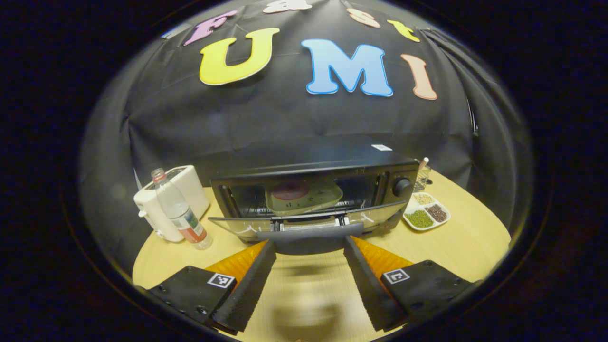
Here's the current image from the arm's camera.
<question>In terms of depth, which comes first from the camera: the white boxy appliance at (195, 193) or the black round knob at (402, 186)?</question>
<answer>black round knob</answer>
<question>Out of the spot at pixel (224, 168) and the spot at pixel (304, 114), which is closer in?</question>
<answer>spot at pixel (224, 168)</answer>
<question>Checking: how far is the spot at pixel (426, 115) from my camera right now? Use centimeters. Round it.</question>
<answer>53</answer>
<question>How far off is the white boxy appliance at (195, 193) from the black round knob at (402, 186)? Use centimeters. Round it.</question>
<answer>55</answer>
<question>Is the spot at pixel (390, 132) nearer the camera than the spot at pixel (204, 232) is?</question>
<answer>No</answer>
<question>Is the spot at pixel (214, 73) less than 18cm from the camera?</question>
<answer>No</answer>
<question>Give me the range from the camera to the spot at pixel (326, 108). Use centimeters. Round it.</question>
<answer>53</answer>
